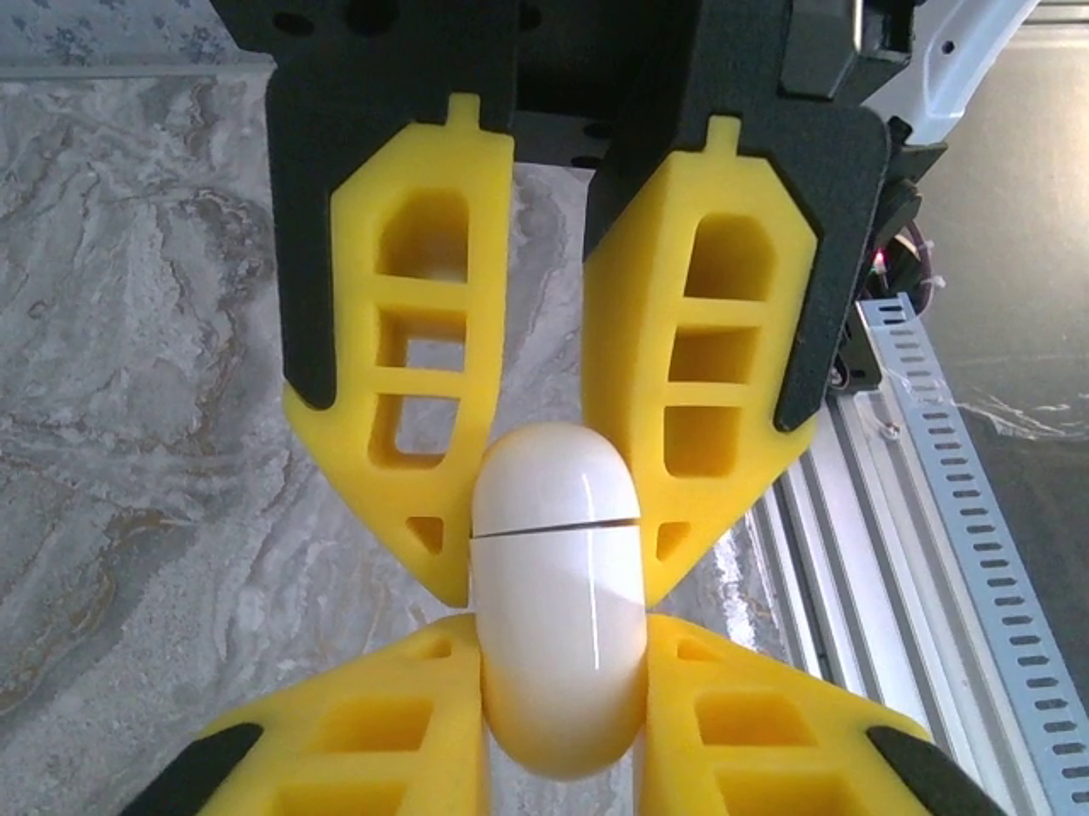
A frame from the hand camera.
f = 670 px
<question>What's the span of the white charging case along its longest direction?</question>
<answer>4.1 cm</answer>
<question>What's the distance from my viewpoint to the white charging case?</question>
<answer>7.5 cm</answer>
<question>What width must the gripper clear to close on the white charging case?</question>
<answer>2.1 cm</answer>
